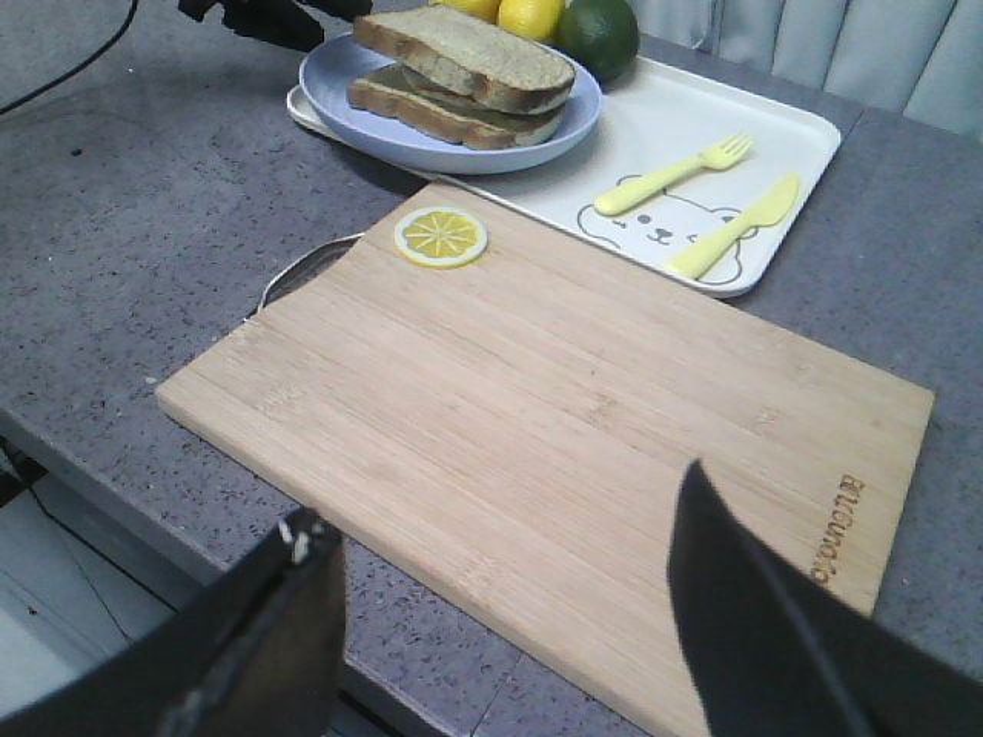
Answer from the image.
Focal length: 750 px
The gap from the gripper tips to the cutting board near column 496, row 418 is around 26 centimetres.
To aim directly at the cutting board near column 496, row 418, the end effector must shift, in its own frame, down.
